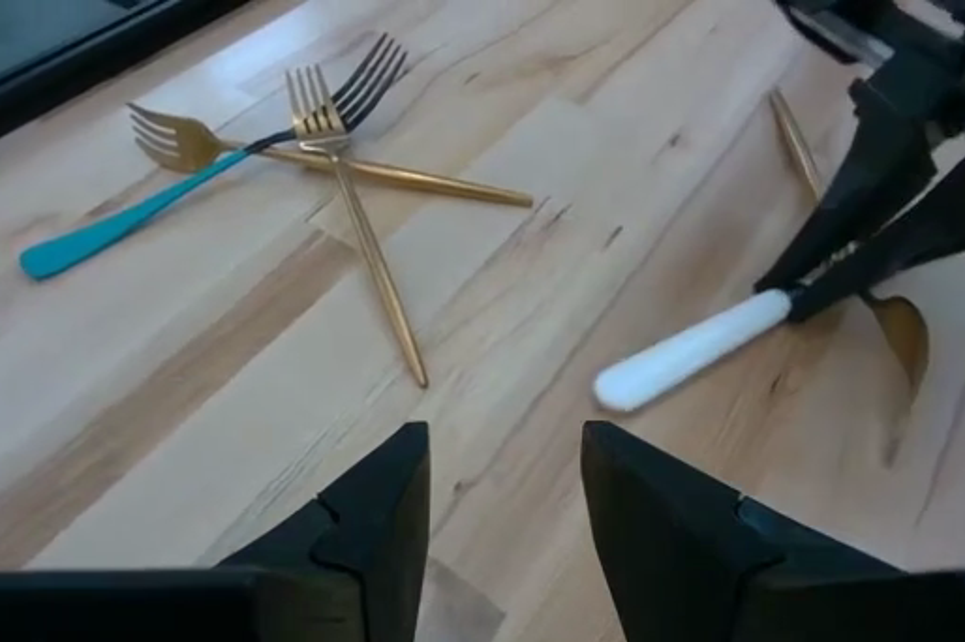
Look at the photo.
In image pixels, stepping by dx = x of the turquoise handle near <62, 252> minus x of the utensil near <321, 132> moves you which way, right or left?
left
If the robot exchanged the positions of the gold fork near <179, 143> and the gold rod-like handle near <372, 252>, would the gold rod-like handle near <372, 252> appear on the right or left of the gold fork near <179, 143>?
left
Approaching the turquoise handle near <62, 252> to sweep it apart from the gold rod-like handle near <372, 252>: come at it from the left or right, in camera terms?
right
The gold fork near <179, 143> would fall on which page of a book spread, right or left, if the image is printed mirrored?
right
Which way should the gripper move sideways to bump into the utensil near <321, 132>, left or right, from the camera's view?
left
